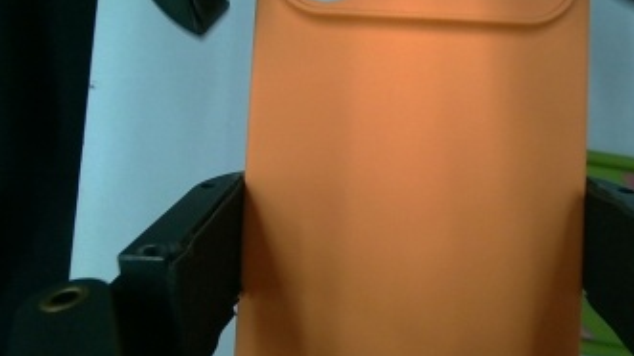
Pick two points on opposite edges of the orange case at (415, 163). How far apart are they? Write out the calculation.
Physical size ≈ 6.5 cm
Edge pixels: (248, 160), (584, 168)
Size in the image = sqrt((584 - 248)^2 + (168 - 160)^2) = 336 px
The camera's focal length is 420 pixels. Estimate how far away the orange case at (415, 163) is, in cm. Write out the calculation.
Depth = focal length * physical size / size in the image = 420 * 6.5 / 336 = 8.1 cm
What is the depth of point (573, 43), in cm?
8.0
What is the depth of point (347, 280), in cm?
8.0
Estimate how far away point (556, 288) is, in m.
0.080
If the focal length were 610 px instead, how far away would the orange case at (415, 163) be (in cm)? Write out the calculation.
Depth = focal length * physical size / size in the image = 610 * 6.5 / 336 = 11.8 cm
